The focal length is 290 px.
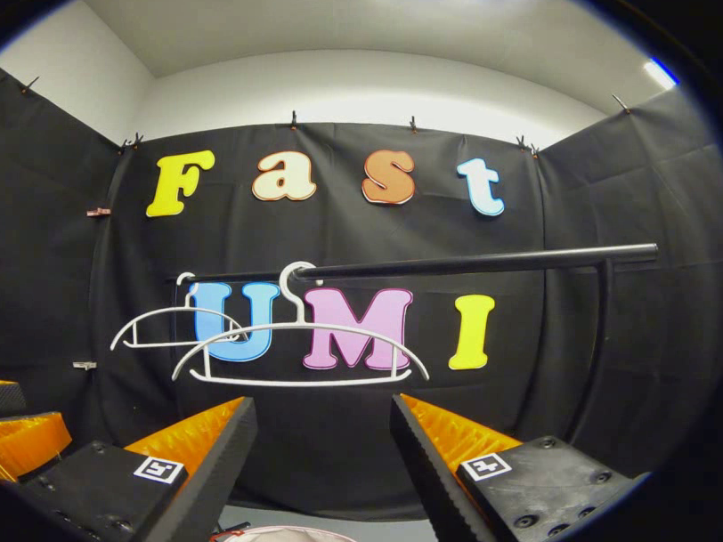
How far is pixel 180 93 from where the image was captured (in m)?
1.05

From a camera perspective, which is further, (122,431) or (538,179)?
(538,179)

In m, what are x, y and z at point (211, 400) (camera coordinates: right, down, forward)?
(-0.532, 0.545, 0.841)

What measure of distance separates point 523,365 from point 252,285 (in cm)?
110.3

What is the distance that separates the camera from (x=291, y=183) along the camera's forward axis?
1005mm

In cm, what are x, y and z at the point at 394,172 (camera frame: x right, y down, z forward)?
(14.2, -44.2, 107.0)

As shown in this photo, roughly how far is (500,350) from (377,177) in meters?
0.89

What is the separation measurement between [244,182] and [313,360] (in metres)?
0.79

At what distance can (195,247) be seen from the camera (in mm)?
911

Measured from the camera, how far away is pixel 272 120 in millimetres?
1132

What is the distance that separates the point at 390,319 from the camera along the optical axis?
3.108 feet

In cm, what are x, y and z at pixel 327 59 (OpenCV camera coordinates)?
(-15.4, -158.9, 138.0)

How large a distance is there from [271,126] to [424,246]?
86.5 cm

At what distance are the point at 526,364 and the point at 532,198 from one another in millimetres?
830

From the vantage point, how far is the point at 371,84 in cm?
134.8

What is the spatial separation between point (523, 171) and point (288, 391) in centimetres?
149.8

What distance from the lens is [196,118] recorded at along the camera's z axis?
3.349 feet

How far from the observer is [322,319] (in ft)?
3.02

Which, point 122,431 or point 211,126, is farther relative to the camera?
point 211,126

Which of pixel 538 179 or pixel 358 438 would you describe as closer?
pixel 358 438

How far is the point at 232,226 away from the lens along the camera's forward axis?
937 mm
